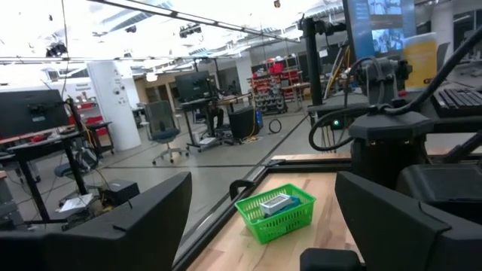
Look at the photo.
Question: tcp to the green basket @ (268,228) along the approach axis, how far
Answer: 0.30 m.

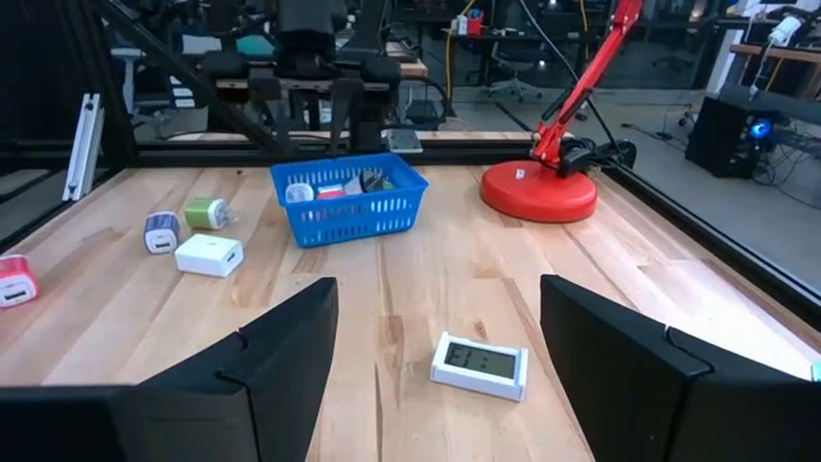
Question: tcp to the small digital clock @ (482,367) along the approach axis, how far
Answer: 0.13 m.

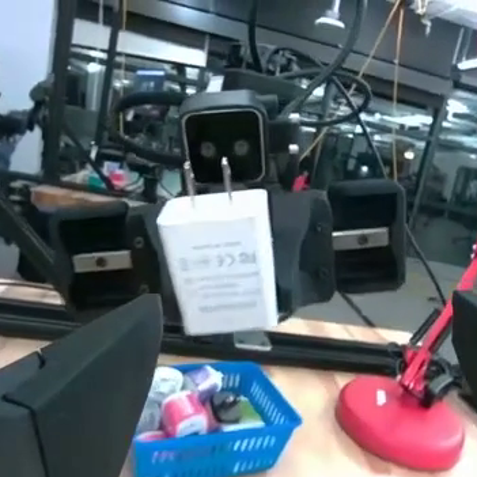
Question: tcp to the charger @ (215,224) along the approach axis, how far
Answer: 0.04 m.

